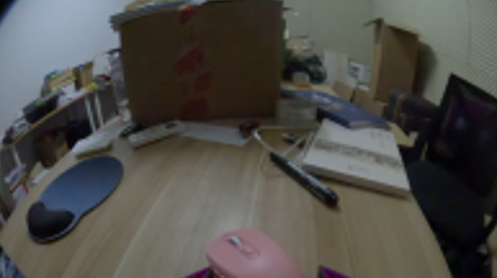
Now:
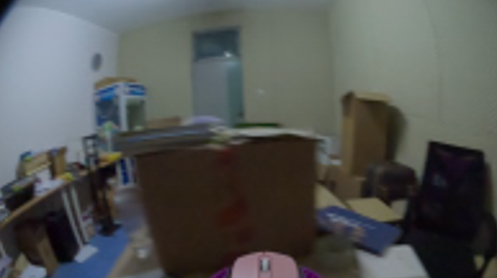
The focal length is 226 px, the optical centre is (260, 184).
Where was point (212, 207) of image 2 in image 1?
[174, 55]
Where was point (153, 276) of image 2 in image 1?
[124, 128]
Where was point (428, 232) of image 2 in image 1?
[439, 167]
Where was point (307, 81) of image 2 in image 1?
[345, 10]
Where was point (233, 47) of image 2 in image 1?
out of view
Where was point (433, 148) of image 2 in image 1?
[454, 81]
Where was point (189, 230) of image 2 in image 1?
[154, 78]
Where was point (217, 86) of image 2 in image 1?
hidden
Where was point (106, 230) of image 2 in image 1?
hidden
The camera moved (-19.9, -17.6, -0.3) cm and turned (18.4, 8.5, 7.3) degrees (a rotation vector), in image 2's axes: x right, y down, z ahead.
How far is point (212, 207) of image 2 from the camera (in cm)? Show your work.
In image 1: (174, 55)
Lens distortion: too large to triangulate
Depth ≈ 48.4 cm
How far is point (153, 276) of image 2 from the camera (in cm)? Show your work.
In image 1: (124, 128)
Lens distortion: too large to triangulate
Depth ≈ 50.9 cm
